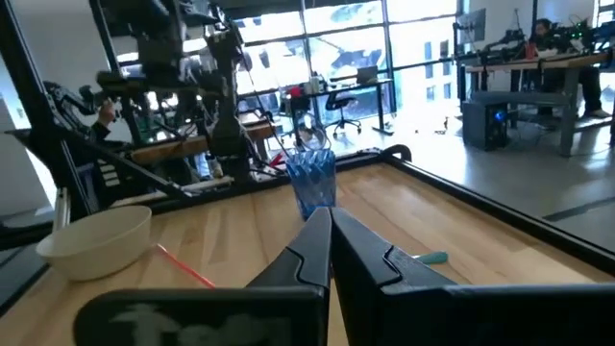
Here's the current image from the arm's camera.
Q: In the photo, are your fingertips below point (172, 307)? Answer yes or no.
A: no
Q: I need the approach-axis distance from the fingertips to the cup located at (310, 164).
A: 0.405m
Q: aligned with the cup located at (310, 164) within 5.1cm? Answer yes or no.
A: no
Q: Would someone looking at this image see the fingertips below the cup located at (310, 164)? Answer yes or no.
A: yes
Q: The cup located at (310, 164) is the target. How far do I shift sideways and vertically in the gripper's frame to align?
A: left: 0.003m, down: 0.121m
